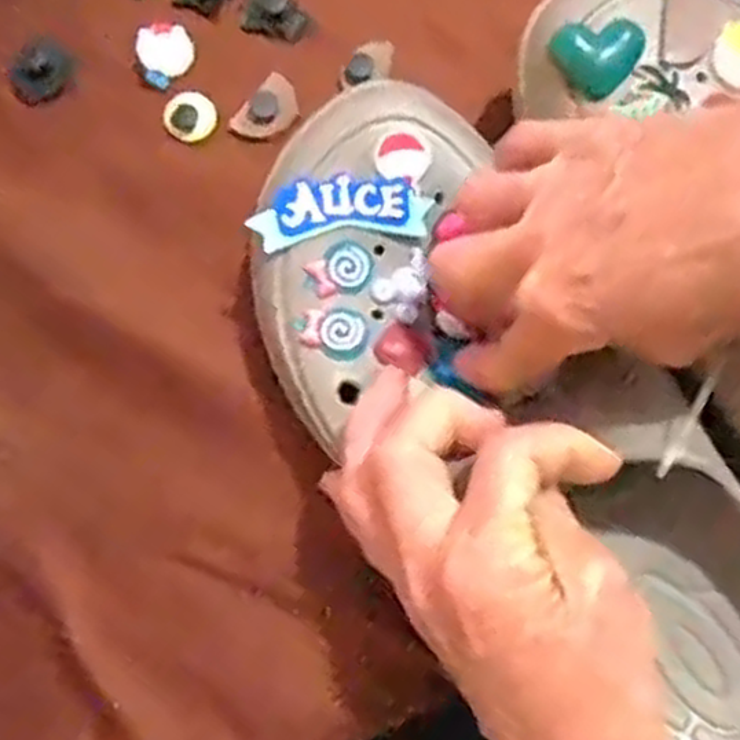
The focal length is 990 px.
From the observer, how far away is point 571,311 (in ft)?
0.932

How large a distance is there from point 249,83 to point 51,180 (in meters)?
0.095

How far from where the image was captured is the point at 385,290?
36.0cm

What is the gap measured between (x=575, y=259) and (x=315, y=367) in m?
0.108

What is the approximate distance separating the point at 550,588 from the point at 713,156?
127 millimetres

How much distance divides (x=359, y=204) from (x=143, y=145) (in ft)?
0.409

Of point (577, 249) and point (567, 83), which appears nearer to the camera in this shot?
point (577, 249)

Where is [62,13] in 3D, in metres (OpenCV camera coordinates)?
(-0.132, -0.153, 0.434)

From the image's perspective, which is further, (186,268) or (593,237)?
(186,268)

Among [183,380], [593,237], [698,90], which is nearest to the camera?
[593,237]

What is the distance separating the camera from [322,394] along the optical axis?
348 millimetres

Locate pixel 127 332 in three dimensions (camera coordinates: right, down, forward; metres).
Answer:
(-0.101, -0.016, 0.421)

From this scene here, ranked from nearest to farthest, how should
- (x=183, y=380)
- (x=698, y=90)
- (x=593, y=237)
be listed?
(x=593, y=237) → (x=698, y=90) → (x=183, y=380)

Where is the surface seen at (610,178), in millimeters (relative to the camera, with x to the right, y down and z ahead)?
(69, -55, 283)

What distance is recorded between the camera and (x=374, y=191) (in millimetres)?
353

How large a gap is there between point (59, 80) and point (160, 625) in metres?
0.235

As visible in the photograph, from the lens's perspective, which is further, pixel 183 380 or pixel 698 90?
pixel 183 380

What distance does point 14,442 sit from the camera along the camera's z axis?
1.370ft

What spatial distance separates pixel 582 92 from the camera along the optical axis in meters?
0.354

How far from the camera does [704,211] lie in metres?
0.262

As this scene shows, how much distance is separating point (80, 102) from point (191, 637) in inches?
9.09

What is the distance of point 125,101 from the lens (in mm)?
431

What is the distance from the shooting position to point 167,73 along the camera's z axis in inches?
16.69
